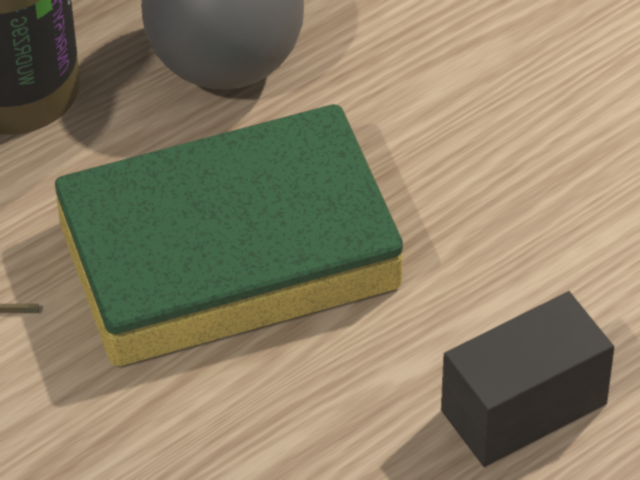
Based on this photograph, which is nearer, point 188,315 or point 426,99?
point 188,315

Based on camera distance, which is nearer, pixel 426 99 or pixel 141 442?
pixel 141 442

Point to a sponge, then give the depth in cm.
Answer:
[228,234], 92.5 cm

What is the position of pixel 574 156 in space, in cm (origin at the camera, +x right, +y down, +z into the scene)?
(8.8, -2.9, 97.6)

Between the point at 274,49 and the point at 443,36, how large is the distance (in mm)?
75

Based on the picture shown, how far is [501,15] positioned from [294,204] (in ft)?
0.433

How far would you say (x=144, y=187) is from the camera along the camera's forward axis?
93.7cm

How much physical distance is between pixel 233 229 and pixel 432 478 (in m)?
0.107

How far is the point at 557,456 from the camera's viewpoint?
0.900 meters

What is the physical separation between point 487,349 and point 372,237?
6.3 centimetres

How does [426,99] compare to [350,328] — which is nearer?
[350,328]

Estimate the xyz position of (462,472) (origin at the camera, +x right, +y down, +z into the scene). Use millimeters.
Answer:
(45, 74, 896)

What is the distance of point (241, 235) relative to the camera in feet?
3.032

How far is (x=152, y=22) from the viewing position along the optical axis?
967 mm

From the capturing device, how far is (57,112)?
0.985m

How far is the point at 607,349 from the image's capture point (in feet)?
2.905

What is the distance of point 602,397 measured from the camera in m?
0.907

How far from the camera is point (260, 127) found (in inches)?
37.50
